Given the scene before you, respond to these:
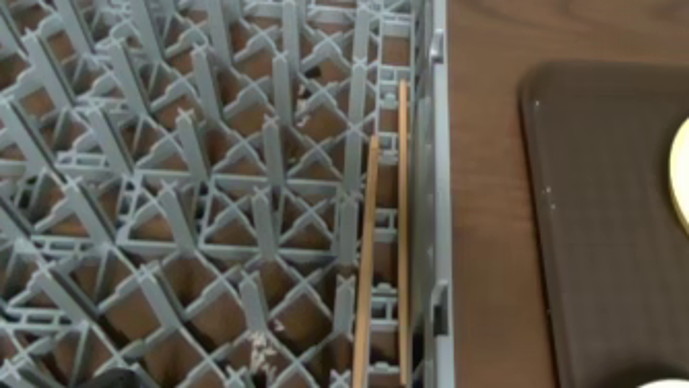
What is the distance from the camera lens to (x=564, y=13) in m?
0.611

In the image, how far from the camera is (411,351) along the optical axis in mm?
441

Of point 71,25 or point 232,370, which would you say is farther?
point 71,25

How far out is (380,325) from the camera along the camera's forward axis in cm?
44.7

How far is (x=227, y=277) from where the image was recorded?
457 millimetres

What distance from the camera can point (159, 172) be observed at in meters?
0.494

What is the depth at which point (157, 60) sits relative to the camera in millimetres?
541

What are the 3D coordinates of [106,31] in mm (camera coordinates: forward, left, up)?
(568, 189, 131)

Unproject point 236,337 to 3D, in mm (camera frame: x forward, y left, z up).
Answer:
(454, 68, -93)

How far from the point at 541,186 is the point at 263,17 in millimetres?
275

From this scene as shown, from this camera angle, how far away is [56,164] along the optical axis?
49.6 cm

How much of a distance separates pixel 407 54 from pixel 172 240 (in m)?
0.243

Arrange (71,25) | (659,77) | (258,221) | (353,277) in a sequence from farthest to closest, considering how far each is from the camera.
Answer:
1. (659,77)
2. (71,25)
3. (353,277)
4. (258,221)

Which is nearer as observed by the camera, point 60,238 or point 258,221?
point 258,221

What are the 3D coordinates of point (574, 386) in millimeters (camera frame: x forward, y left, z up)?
(440, -156, -131)

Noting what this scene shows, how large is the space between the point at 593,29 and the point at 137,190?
0.420 m

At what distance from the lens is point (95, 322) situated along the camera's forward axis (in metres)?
0.444

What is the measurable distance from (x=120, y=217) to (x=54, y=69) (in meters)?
0.111

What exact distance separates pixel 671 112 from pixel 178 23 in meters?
0.428

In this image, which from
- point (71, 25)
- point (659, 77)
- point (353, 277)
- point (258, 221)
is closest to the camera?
point (258, 221)

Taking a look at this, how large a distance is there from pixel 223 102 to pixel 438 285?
252 mm

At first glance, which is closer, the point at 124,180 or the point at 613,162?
the point at 124,180

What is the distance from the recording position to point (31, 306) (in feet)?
1.494
